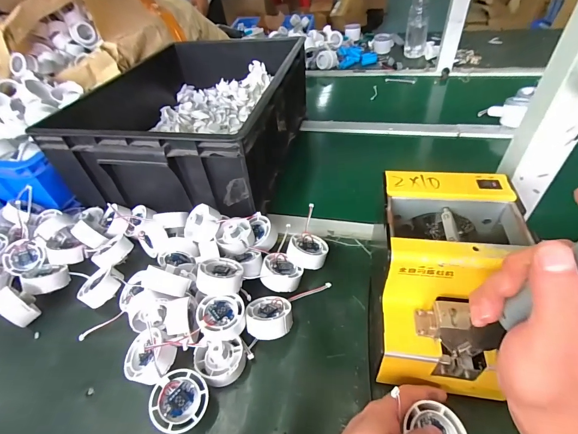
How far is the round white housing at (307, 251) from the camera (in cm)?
43.7
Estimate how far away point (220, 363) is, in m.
0.322
